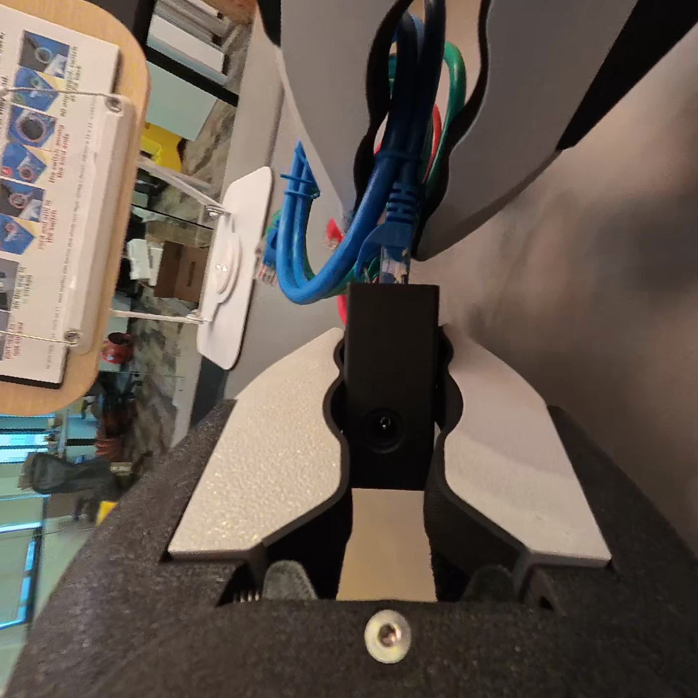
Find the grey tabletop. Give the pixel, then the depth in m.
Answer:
(663, 243), 0.123 m

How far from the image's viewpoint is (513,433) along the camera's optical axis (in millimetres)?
81

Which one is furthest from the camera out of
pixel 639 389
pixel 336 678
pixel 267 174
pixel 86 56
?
pixel 267 174

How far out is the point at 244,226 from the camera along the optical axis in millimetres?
476

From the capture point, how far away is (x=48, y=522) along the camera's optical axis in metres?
4.66

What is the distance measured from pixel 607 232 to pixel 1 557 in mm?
5641

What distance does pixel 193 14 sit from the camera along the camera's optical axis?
398.4 cm

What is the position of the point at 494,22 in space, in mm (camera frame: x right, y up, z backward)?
(29, 64, -76)

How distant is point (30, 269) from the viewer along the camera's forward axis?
35.8 centimetres

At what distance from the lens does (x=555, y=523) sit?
63mm

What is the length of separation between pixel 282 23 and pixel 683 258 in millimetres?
133

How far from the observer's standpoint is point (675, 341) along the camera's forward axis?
0.12 metres

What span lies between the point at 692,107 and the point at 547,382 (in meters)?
0.10

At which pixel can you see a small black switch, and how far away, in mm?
[391, 376], 99 mm

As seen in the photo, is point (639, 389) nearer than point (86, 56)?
Yes

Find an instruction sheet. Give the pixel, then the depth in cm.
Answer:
(14, 192), 35.2 cm

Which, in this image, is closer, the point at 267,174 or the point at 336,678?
the point at 336,678

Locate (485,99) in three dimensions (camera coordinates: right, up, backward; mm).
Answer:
(31, 56, -87)

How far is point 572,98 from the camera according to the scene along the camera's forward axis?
0.268 feet

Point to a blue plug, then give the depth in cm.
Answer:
(397, 243), 10.8 cm

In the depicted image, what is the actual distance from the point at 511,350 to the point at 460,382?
82 millimetres
